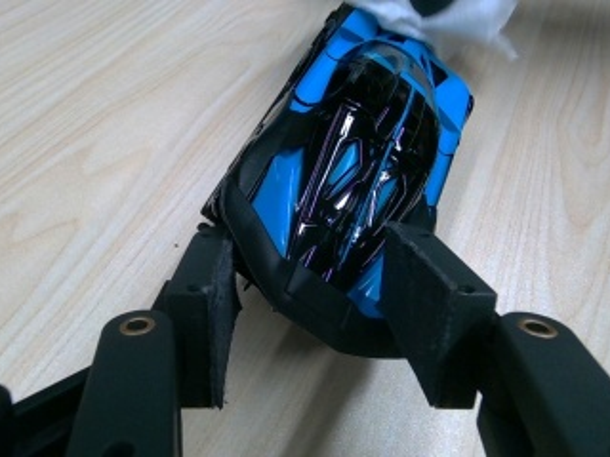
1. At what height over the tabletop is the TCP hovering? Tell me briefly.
The fingertips are 1.2 inches off the tabletop.
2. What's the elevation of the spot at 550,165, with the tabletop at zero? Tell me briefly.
Measured up from the tabletop, the spot at 550,165 is at 0.0 inches.
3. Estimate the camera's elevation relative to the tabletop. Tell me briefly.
The camera is 5.2 inches above the tabletop.
